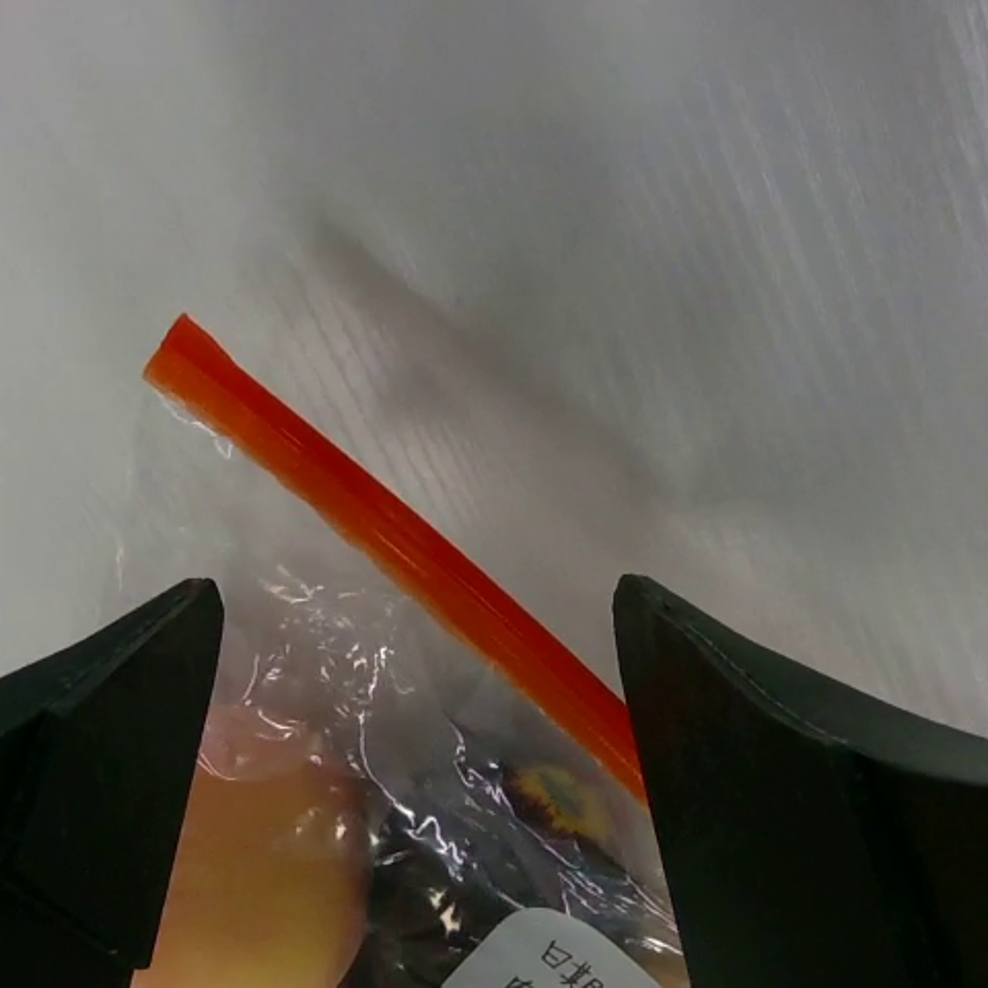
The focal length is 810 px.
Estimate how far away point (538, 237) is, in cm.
14.2
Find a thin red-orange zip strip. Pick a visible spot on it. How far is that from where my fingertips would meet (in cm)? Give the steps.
Where the fingertips would meet: pixel (414, 599), depth ≈ 14.9 cm
Thin red-orange zip strip: pixel (359, 515), depth ≈ 13.7 cm
Ahead = object depth - fingertip depth = 13.7 - 14.9 = -1.2 cm
Right of the fingertips ≈ -1.0 cm
Down from the fingertips ≈ -1.6 cm
Total distance = √(ahead² + right² + down²) = √((-1.2)² + (-1.0)² + (-1.6)²) = 2.2 cm
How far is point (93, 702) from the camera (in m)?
0.094
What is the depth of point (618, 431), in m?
0.154
